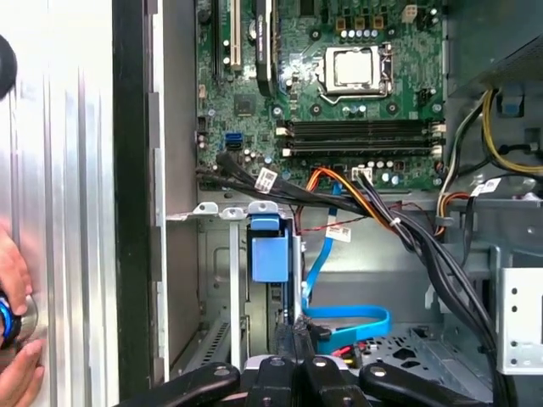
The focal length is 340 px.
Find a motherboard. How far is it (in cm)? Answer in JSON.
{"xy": [311, 84], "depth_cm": 33.4}
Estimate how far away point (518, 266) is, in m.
0.222
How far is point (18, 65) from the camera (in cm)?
36.7
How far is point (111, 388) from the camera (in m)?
0.369
